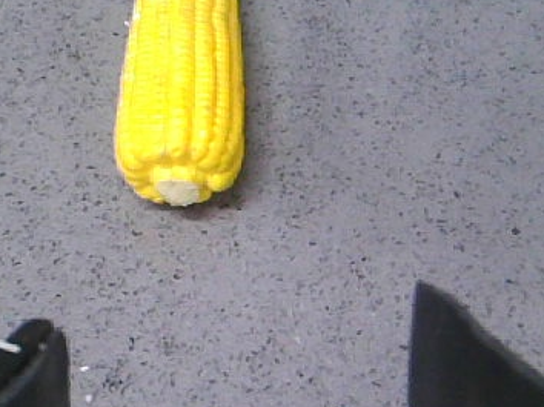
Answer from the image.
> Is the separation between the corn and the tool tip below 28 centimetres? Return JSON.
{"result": true}
